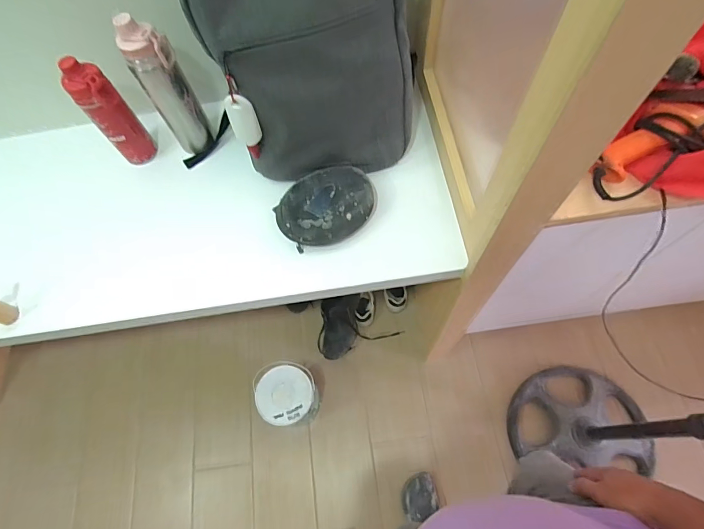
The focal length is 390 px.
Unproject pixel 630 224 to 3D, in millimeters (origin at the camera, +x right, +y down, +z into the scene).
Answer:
(740, -106, 1085)

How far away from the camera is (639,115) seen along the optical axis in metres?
0.65

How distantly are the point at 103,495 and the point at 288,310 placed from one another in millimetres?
846

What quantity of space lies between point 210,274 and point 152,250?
214 mm

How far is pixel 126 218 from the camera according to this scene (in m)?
1.18

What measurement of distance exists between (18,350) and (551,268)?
1.89m

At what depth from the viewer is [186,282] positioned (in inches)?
51.47

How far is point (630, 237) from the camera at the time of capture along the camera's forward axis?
1.10 m

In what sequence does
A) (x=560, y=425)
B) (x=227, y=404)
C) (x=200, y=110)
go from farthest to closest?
(x=227, y=404) > (x=560, y=425) > (x=200, y=110)

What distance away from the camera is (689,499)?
1.450ft

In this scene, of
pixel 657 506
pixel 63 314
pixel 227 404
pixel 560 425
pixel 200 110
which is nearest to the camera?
pixel 657 506

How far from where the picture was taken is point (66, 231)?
1023 millimetres

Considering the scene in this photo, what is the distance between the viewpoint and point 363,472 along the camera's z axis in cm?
125.3

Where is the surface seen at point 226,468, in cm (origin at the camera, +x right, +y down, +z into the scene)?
(-41.7, 67.2, 128.9)

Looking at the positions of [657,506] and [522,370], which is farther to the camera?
[522,370]

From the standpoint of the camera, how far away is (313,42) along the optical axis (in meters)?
0.54

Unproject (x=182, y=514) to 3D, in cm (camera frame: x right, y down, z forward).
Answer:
(-54.5, 79.7, 123.8)

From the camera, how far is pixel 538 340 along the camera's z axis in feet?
4.32

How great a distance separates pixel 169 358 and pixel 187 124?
95.9 cm

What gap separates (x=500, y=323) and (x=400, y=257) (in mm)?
416

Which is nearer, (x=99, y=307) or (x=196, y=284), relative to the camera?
(x=99, y=307)

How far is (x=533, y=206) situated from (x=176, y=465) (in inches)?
53.94

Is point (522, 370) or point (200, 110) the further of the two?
point (522, 370)
